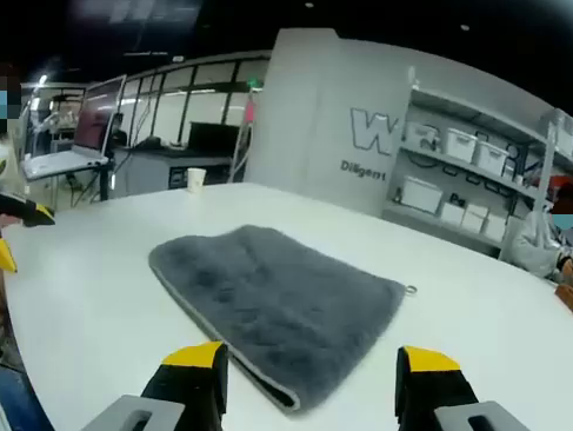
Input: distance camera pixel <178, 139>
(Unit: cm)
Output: about 416.1 centimetres
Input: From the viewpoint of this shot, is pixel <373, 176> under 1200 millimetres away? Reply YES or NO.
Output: NO
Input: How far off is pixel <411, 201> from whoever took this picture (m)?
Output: about 2.162 metres
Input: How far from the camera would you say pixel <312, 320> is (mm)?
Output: about 289 millimetres
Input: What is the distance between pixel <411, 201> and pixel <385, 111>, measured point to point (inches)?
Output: about 42.4 inches
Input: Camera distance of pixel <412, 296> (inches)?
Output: about 16.8 inches
